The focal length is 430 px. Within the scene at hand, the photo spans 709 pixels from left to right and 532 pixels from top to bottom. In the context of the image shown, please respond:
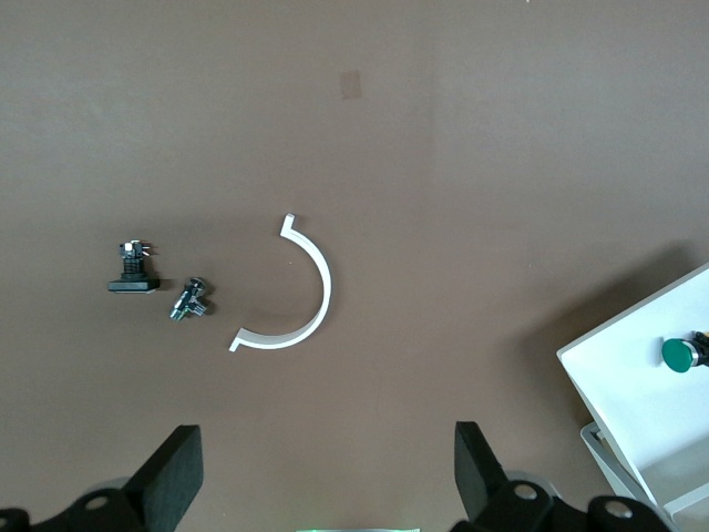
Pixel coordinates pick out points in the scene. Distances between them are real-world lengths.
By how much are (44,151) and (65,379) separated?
306mm

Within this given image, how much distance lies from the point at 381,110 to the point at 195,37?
224mm

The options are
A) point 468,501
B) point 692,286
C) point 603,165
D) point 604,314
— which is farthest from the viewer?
point 604,314

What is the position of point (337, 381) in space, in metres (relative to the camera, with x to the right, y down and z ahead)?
(-0.029, 0.153, 0.594)

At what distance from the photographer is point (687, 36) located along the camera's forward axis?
1.575 ft

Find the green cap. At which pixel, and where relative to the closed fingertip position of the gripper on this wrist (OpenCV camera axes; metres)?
(679, 353), offset (0.387, 0.034, 0.334)

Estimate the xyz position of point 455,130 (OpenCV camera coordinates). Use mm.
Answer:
(116, -166, 506)

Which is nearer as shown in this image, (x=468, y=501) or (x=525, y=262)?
(x=468, y=501)

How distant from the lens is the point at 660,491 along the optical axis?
19.86 inches

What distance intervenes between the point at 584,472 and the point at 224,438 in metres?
0.54

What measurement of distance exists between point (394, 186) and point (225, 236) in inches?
8.66

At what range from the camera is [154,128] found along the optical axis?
0.50m

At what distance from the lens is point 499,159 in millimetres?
515

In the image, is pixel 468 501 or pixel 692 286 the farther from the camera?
pixel 692 286

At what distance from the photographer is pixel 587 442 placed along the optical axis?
1.958ft

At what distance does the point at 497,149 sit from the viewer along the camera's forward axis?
51.2 cm

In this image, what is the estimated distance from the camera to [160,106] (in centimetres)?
49.6

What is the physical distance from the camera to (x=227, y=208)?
529 millimetres
